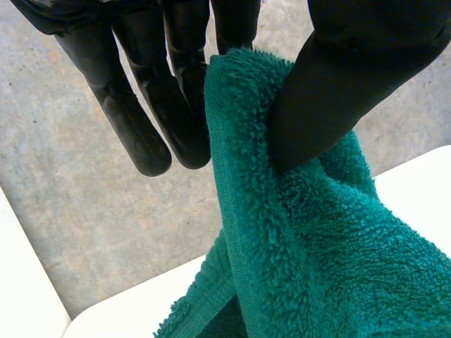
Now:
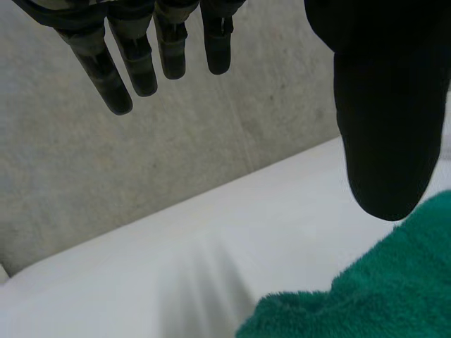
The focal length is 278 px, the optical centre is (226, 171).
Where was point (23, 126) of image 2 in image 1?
[87, 195]
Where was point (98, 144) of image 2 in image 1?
[143, 207]
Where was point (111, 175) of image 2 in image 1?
[153, 232]
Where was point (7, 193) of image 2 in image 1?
[72, 249]
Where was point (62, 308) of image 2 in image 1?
out of view
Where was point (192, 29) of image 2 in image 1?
hidden
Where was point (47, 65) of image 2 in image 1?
[107, 148]
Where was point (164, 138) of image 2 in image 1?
[196, 200]
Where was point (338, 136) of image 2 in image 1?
hidden
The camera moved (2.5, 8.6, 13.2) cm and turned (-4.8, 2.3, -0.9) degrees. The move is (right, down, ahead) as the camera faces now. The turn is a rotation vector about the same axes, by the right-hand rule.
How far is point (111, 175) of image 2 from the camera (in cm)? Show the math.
In image 1: (153, 232)
Lens distortion: small
Without the rotation = (153, 232) rotated by (4.8, -2.3, 0.9) degrees = (141, 207)
Parallax in y = 207 - 175 = 32 px
Pixels from centre = 207 - 171 = 36 px
Depth = (focal length · move down - pixels from centre · move ahead) / parallax = (278 · 8.6 - 36 · 13.2) / 32 = (2390.8 - 475.2) / 32 = 1915.6 / 32 = 59.9 cm
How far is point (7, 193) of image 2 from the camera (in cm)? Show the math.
In image 1: (72, 249)
Lens distortion: small
Without the rotation = (72, 249) rotated by (4.8, -2.3, 0.9) degrees = (59, 223)
Parallax in x = 59 - 7 = 52 px
Pixels from centre = 59 - 226 = -167 px
Depth = (focal length · move right - pixels from centre · move ahead) / parallax = (278 · 2.5 - (-167) · 13.2) / 52 = (695 - (-2204.4)) / 52 = 2899.4 / 52 = 55.8 cm
